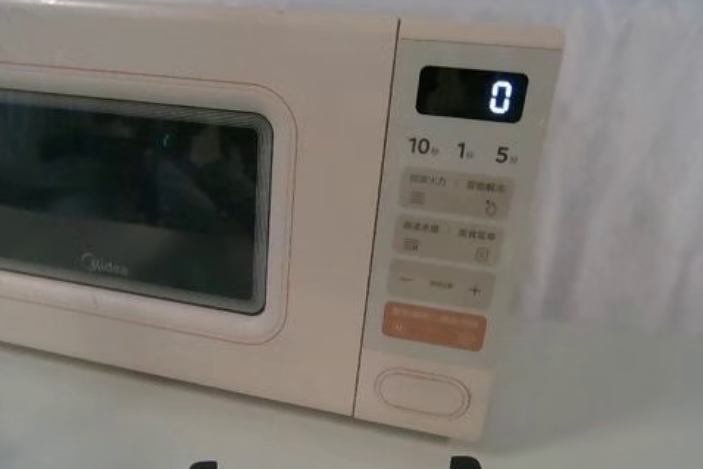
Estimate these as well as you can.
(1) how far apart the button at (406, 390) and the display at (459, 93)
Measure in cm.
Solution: 17.7 cm or so.
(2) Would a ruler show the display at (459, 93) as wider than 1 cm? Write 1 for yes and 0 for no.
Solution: 1
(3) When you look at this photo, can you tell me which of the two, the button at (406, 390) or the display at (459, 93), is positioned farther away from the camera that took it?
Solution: Farther: the button
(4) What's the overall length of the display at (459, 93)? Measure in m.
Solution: It measures roughly 0.053 m.
